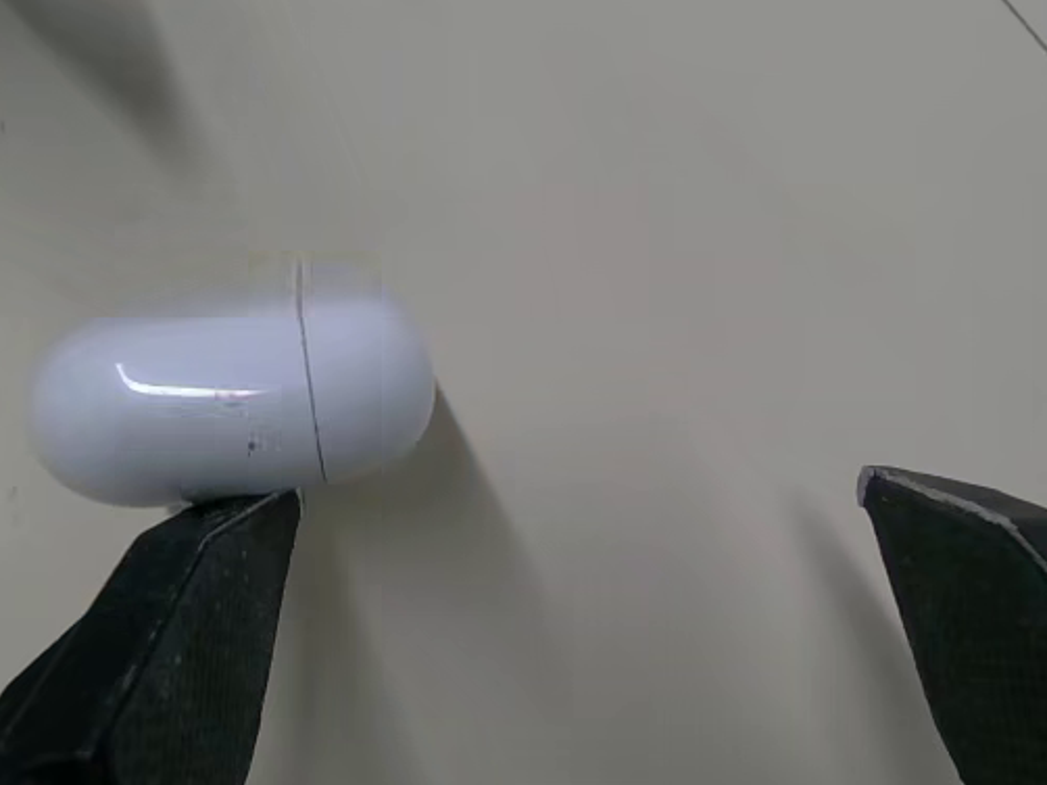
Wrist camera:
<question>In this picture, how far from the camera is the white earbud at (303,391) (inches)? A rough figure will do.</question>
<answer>Roughly 3 inches from the viewpoint.</answer>
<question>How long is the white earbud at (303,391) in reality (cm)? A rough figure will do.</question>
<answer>close to 4 centimeters</answer>
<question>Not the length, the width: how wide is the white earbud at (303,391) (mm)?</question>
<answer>Approximately 20 millimeters.</answer>
